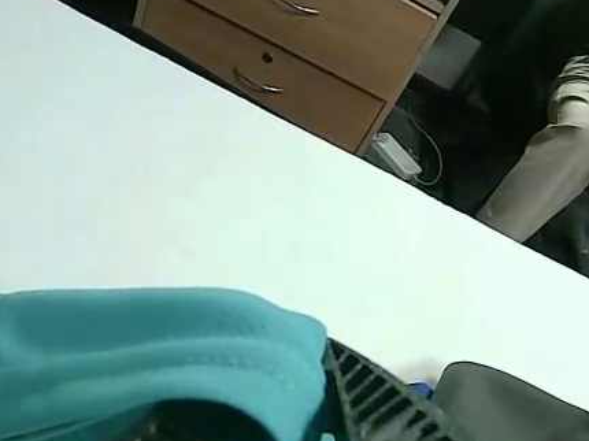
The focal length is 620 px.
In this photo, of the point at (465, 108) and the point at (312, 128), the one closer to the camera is the point at (312, 128).
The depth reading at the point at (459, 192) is 6 feet.
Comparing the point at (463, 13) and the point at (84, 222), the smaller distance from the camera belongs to the point at (84, 222).
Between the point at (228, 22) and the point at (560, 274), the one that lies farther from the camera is the point at (228, 22).
